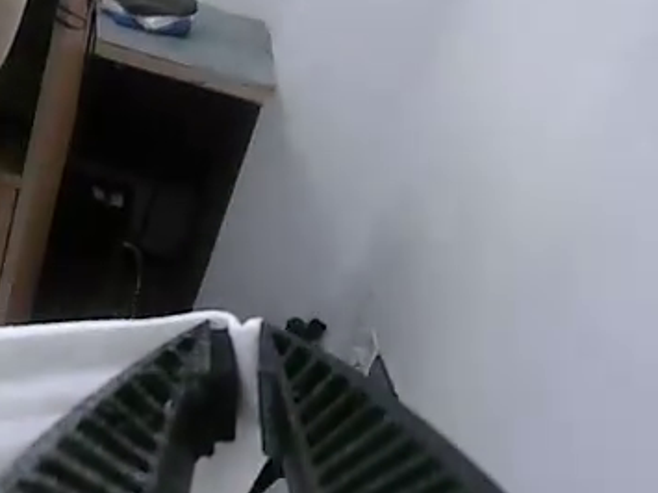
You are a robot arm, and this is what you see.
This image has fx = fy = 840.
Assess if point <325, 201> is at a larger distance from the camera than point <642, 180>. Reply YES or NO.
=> YES
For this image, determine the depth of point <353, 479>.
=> approximately 9.6 cm
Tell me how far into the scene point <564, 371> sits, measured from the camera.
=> approximately 90.7 cm
